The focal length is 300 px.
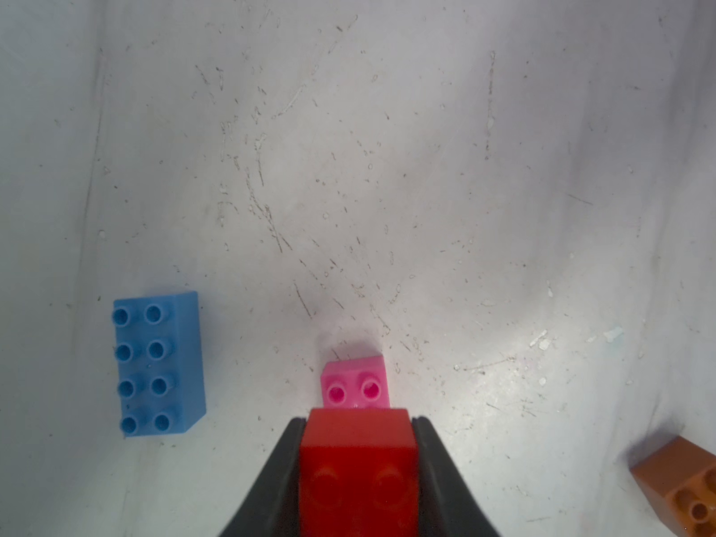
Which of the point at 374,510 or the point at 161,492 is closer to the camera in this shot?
the point at 374,510

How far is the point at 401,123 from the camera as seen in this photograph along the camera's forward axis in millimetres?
160

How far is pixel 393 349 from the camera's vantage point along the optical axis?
0.161m

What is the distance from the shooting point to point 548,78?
0.155m

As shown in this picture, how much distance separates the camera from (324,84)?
6.35 inches

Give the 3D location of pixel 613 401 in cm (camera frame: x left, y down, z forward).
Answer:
(-13.3, 6.5, 15.6)

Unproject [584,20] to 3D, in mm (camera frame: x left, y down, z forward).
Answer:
(-119, -122, 154)

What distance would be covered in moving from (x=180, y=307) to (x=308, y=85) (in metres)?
0.126

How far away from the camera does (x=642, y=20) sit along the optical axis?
0.153 m

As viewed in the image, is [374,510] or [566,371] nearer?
[374,510]

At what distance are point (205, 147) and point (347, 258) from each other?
96 millimetres

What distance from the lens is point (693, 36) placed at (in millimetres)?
152

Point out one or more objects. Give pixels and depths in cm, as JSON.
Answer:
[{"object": "red lego brick", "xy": [357, 465], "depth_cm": 8.1}, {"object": "blue brick", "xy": [157, 364], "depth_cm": 14.8}, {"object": "pink brick", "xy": [355, 383], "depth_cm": 14.4}]

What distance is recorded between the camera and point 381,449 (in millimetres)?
81

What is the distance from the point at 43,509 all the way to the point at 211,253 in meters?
0.164

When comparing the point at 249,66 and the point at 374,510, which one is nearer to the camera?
the point at 374,510

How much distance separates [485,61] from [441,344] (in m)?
0.142

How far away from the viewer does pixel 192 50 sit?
0.539ft
